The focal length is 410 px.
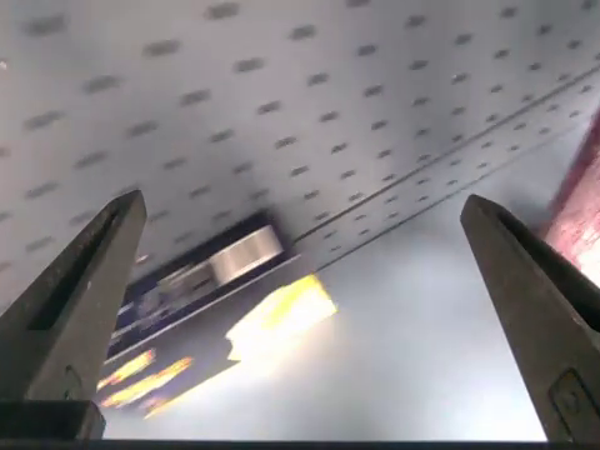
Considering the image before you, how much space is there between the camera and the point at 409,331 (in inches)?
10.96

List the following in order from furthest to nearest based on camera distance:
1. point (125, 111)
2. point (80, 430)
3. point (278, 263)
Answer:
point (278, 263) → point (125, 111) → point (80, 430)

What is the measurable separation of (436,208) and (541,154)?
8.8 cm

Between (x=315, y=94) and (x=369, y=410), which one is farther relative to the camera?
(x=369, y=410)

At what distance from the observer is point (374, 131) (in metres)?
0.239

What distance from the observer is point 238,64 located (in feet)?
0.572

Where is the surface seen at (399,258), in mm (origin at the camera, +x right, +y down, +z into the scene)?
(72, 24, 306)

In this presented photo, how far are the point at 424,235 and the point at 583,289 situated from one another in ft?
0.737

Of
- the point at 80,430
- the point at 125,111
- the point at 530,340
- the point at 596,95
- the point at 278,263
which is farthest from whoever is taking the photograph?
the point at 596,95

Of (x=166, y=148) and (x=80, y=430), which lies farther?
(x=166, y=148)

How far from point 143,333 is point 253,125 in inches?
4.88

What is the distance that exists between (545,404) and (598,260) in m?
0.146

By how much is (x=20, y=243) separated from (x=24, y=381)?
0.503 feet

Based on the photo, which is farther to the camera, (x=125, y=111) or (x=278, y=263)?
(x=278, y=263)

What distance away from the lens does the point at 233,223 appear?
237 millimetres

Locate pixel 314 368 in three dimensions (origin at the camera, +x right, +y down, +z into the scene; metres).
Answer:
(0.009, 0.098, 0.281)

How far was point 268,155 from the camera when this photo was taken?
0.216m

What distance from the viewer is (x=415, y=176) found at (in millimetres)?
293

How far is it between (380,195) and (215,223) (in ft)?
0.393

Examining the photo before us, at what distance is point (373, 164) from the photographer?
0.849 feet

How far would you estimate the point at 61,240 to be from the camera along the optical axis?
0.196 m

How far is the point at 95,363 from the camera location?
0.087 m

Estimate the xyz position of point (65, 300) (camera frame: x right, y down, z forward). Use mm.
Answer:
(-48, 16, 81)
